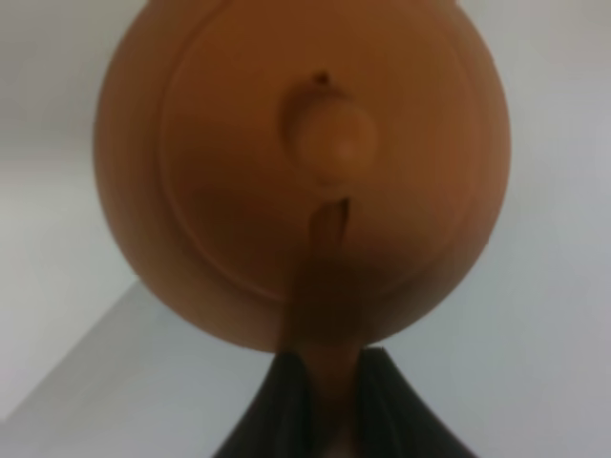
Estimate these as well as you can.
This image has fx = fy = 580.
From this vantage point, how far off is the point at (76, 31)? Use cm. Format: JSON -> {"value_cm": 18.6}
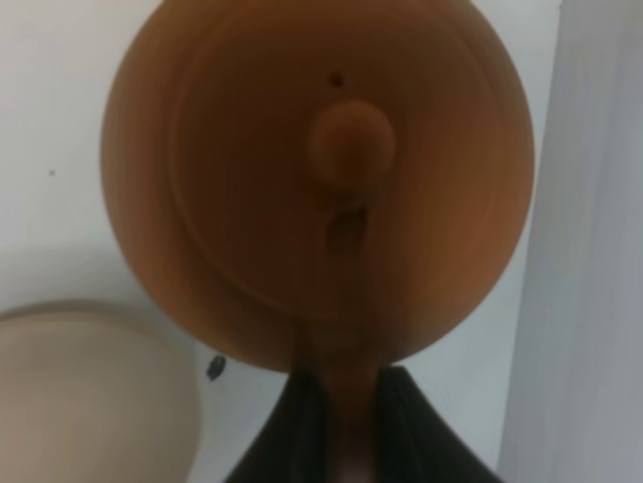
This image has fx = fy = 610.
From this vantage point, how far off is the point at (105, 338)? Use cm. Format: JSON -> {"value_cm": 19.1}
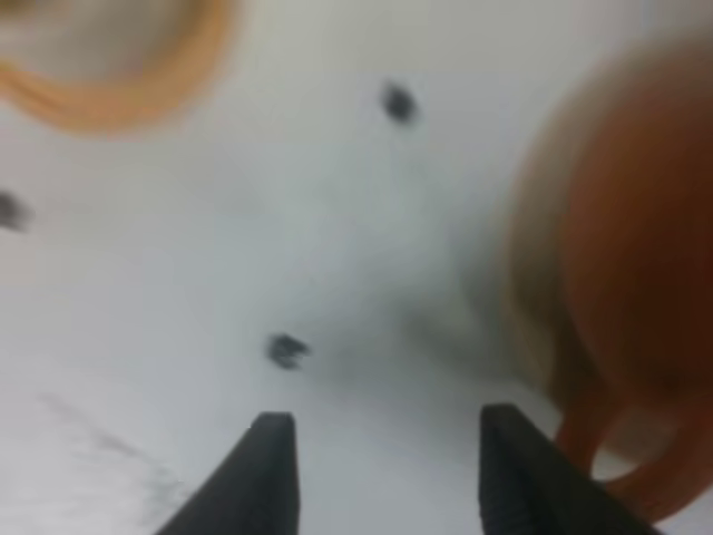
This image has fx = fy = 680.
From this vantage point, how far off is the teapot @ (635, 256)? Use cm. Format: JSON -> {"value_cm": 17.0}
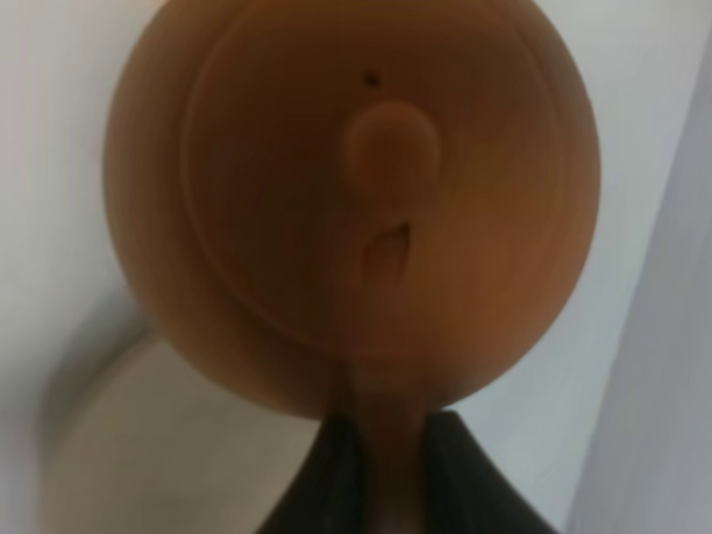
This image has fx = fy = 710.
From this vantage point, how far off is the point at (661, 14)? Use cm. Format: JSON -> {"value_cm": 31.3}
